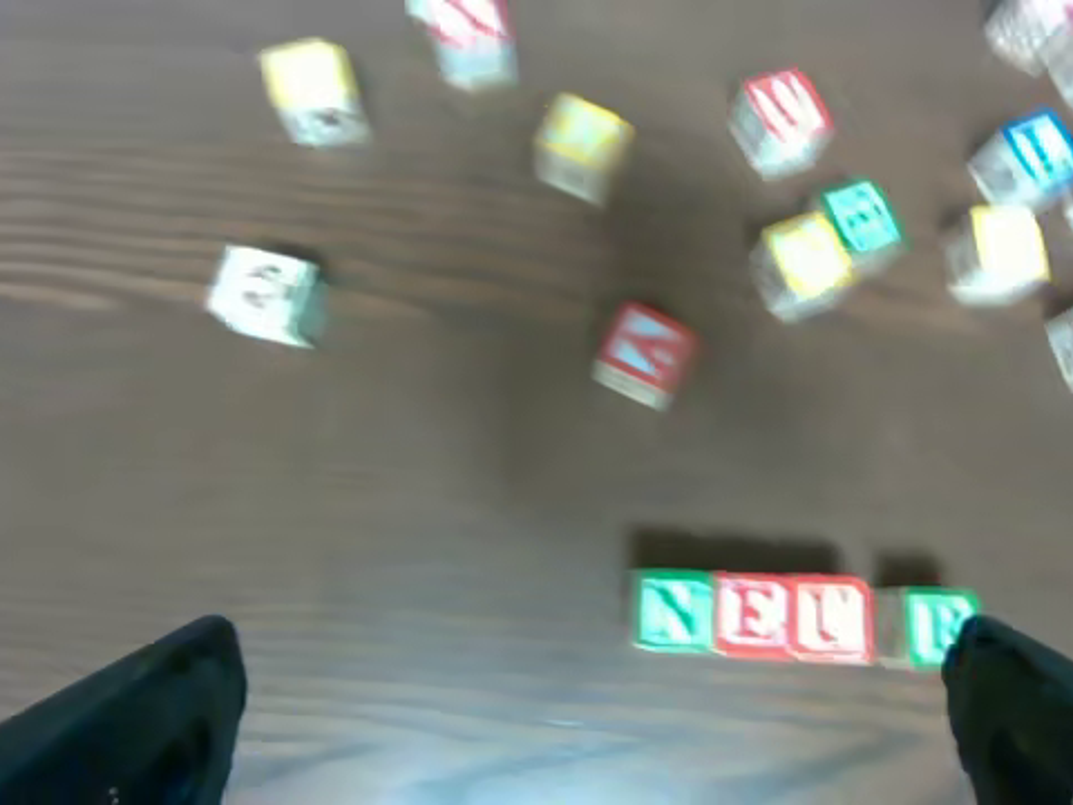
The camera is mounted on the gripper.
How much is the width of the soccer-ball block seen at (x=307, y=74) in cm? 3.6 centimeters
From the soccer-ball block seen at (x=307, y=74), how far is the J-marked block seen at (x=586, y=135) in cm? 12.7 centimeters
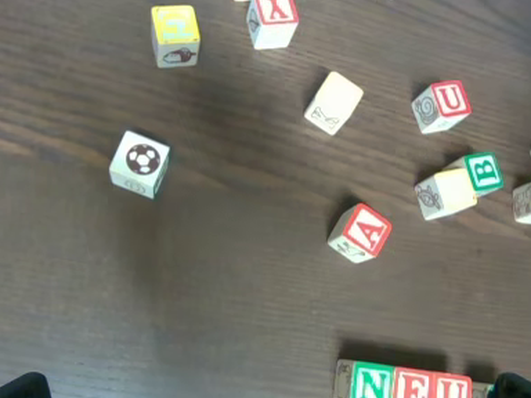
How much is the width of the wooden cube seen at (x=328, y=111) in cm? 2.9 centimeters
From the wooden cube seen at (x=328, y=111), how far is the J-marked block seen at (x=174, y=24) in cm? 12.6 centimeters
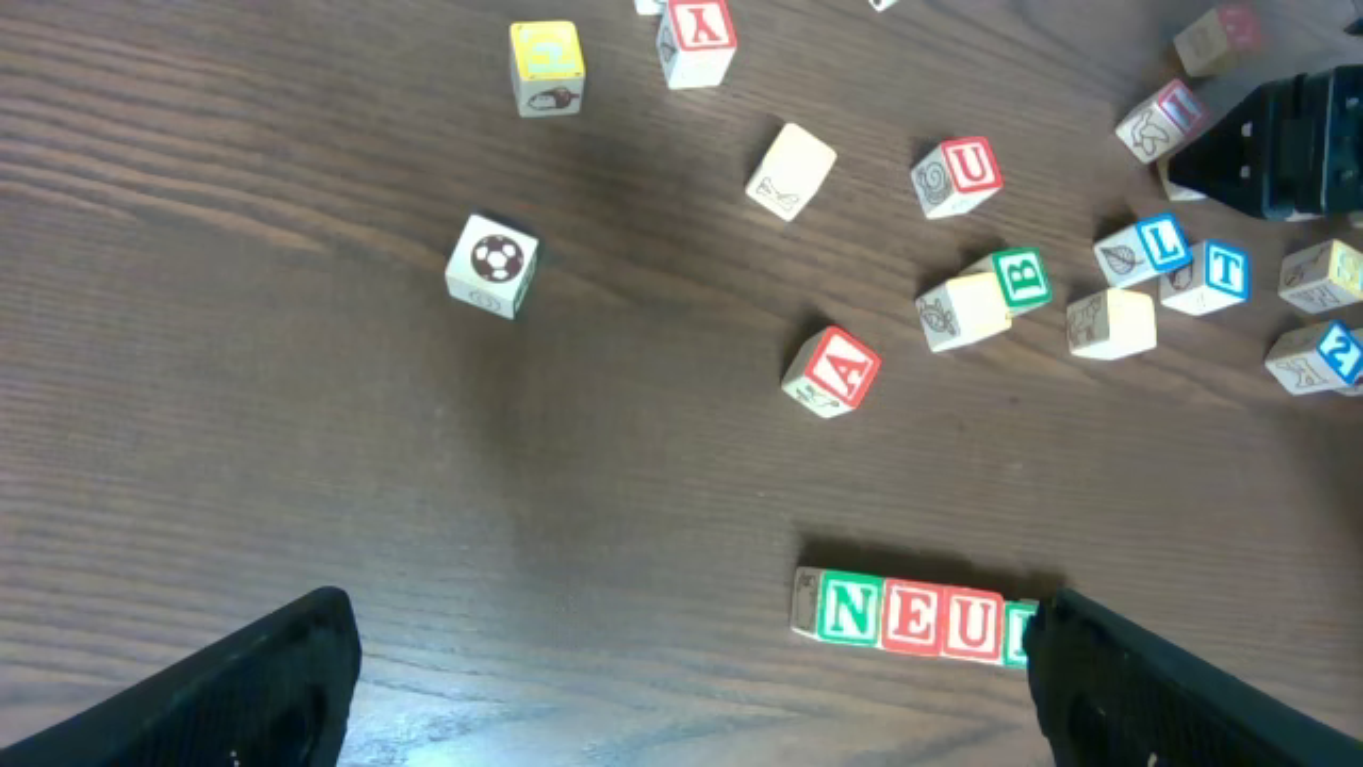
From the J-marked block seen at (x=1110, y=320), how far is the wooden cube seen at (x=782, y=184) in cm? 18.8 centimeters
